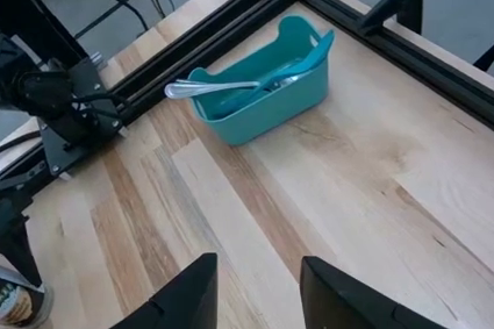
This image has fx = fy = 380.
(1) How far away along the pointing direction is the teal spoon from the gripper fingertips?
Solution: 31.5 centimetres
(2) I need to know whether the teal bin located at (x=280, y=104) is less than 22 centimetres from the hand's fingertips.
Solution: nope
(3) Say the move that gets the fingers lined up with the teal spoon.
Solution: 8.0 centimetres to the right / 6.5 centimetres up
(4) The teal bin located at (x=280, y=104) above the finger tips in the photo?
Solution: yep
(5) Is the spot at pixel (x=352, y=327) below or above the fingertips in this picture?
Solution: below
